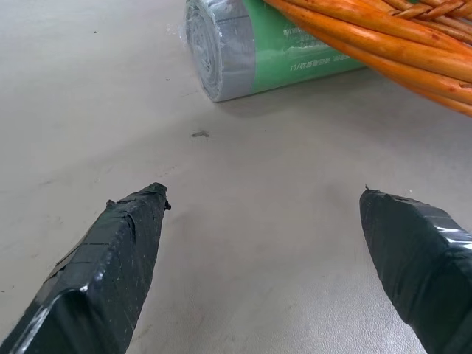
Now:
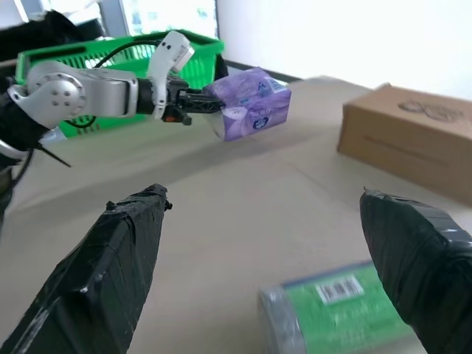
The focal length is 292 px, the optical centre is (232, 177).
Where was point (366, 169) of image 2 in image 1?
out of view
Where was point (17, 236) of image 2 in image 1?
out of view
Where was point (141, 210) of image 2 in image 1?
on the gripper
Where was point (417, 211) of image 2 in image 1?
on the gripper
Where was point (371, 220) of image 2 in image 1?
on the gripper
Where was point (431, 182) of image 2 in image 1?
out of view
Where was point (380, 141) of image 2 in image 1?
out of view
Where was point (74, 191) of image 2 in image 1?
out of view
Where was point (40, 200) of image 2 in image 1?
out of view
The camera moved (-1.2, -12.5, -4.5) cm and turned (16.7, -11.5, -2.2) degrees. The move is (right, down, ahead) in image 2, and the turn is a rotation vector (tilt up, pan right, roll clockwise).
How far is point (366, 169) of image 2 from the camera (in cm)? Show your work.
Match in image 1: out of view, so can't triangulate
Depth by eye ~ 40.7 cm
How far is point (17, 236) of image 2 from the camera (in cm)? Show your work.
Match in image 1: out of view, so can't triangulate
Depth by eye ~ 34.4 cm
